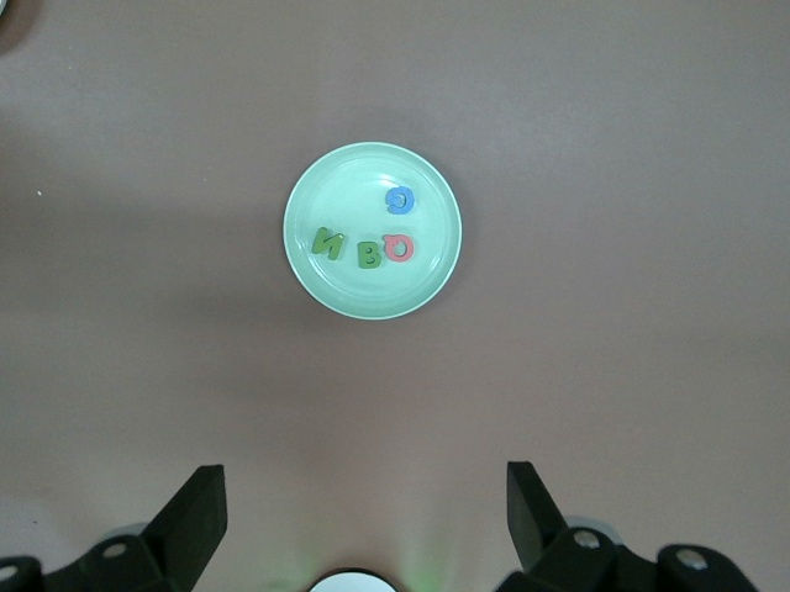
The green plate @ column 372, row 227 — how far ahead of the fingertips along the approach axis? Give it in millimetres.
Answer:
400mm
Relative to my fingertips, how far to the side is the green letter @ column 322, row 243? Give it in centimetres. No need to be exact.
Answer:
left: 7cm
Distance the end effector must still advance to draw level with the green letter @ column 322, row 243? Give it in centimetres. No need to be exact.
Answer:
40cm
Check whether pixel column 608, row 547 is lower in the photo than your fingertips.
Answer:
yes
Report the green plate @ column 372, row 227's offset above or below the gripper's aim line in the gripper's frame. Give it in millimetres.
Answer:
up: 95mm
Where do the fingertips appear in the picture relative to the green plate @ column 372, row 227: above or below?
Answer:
below
